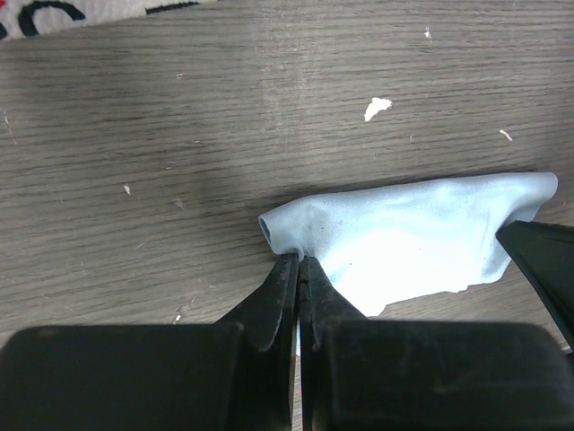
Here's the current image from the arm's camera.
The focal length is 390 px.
Between pixel [373, 227] and pixel [254, 109], the one that lies farther from the camera is pixel [373, 227].
Pixel [261, 57] sits 4.3 inches from the camera.
Between pixel [451, 181] and pixel [76, 270], the distance is 5.5 inches.
Measured from the camera, pixel [451, 181] is 6.0 inches away.
Measured from the camera, pixel [566, 300] is 6.2 inches away.
The 3D distance between pixel [373, 227] and pixel [261, 57] comes to 3.0 inches.
